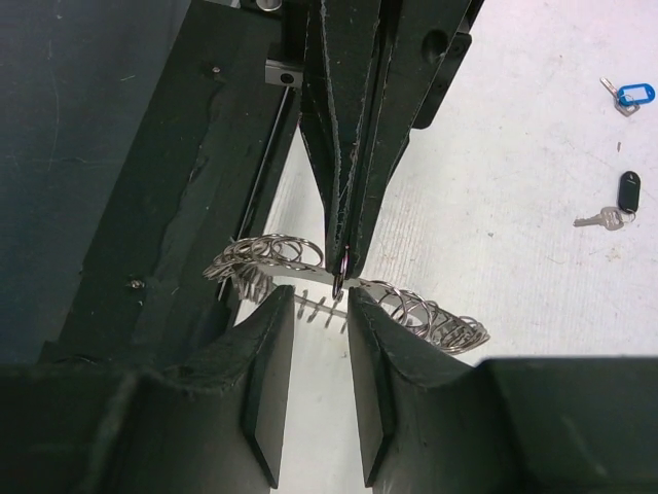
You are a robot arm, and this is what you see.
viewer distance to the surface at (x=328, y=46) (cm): 12.2
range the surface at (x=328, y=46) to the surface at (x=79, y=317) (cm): 36.1
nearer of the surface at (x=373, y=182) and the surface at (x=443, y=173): surface at (x=373, y=182)
